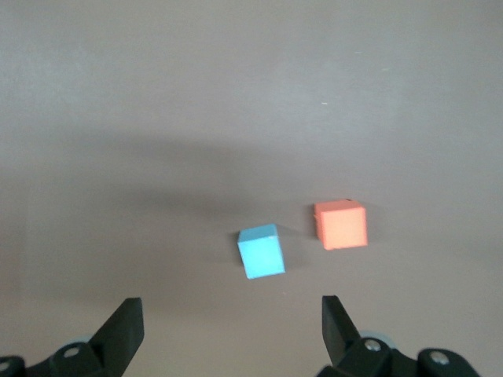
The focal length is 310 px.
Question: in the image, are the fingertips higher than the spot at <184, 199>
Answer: No.

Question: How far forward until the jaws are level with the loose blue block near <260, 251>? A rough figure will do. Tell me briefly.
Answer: 29 cm forward.

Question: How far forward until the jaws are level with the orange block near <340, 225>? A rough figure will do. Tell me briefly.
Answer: 28 cm forward.

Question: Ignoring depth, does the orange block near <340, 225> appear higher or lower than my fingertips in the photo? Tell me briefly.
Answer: In the photo, the orange block near <340, 225> appears higher than the fingertips.

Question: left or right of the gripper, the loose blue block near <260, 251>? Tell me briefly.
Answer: right

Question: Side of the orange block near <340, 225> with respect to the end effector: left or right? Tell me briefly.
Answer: Right, as far as I can tell.

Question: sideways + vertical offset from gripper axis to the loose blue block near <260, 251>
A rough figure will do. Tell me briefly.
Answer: Shift 2 cm right and 7 cm down.

